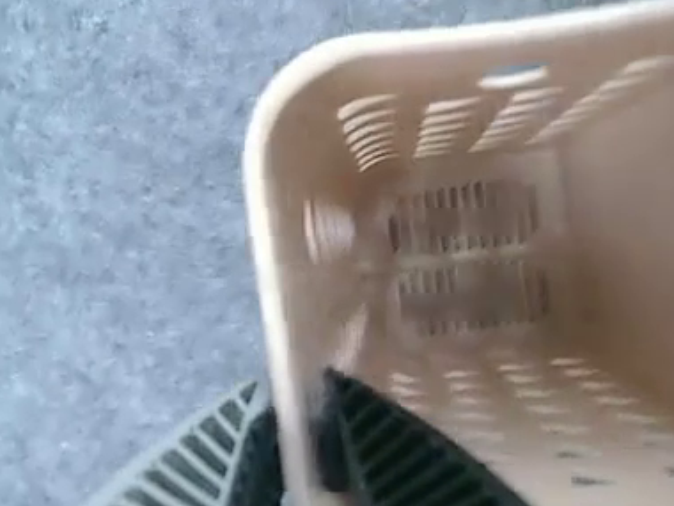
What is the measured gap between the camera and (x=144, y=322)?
0.814 ft

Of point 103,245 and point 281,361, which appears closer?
point 281,361

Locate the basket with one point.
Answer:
(657, 222)

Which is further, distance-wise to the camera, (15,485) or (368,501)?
(15,485)

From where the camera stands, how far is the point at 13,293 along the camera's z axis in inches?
9.66

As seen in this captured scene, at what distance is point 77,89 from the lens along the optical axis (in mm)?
234

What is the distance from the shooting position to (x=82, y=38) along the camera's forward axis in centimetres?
23.1

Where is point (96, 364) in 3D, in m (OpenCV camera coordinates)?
(-0.074, 0.035, 0.250)

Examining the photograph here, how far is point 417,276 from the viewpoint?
0.246 metres

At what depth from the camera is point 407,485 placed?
0.336ft

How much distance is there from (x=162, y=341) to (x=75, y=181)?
5.4 centimetres

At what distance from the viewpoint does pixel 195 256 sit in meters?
0.243

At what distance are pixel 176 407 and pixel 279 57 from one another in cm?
11.1

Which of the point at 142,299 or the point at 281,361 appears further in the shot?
the point at 142,299

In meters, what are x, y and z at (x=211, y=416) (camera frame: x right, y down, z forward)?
(-0.018, 0.024, 0.117)

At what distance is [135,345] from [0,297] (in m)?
0.042

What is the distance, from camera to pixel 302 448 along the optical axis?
0.120 m

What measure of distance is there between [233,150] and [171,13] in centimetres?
4.1
